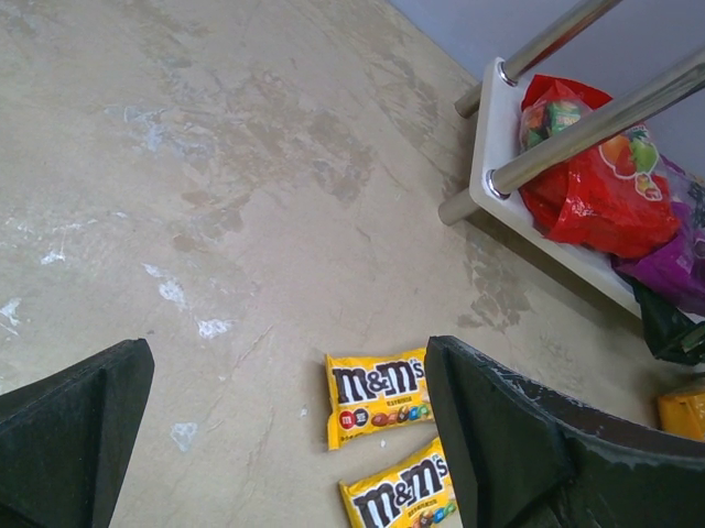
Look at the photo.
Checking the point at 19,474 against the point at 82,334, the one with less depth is the point at 19,474.
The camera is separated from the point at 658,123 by 25 inches.
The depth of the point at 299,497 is 12 inches.
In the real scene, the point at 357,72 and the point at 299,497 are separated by 16 inches, point to point.
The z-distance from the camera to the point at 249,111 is 15 inches.
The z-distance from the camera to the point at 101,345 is 11 inches.
